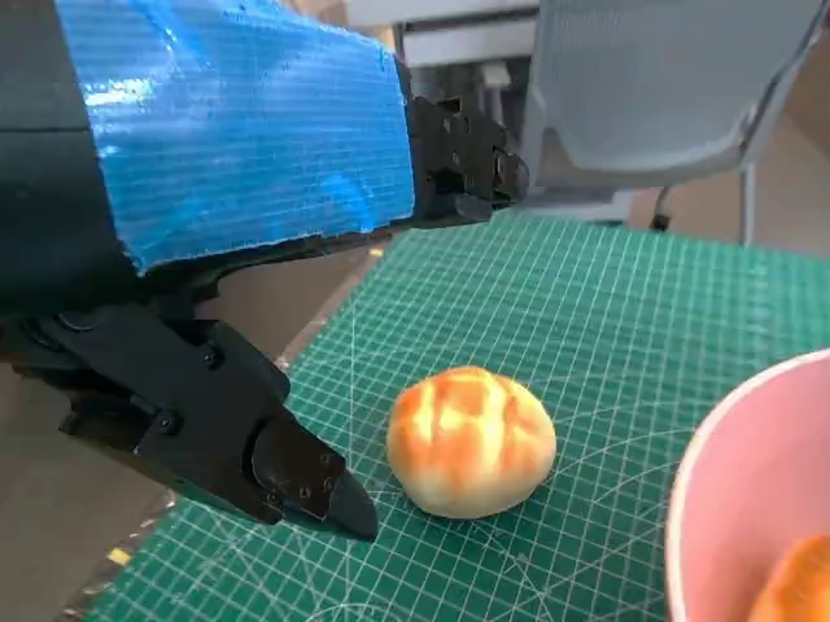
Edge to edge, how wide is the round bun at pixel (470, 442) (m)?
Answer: approximately 0.074m
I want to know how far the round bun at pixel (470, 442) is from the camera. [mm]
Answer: approximately 214mm
